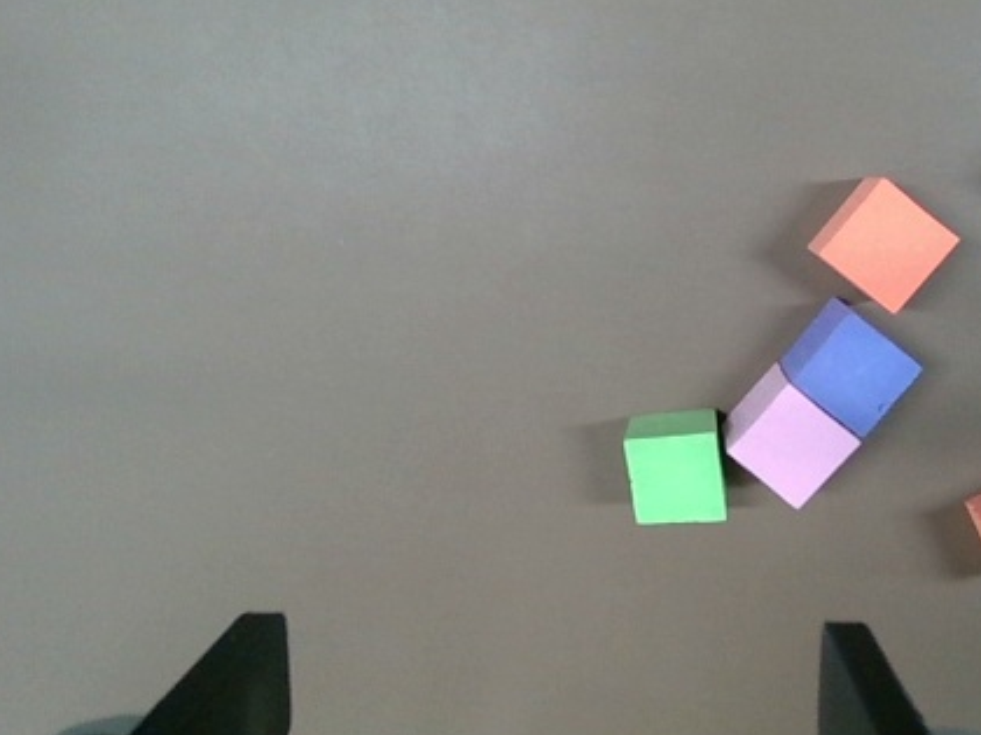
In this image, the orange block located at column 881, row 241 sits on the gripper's right.
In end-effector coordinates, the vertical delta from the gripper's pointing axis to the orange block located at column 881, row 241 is 0.080 m up.
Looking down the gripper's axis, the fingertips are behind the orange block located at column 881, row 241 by 0.393 m.
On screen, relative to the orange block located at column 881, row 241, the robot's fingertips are lower.
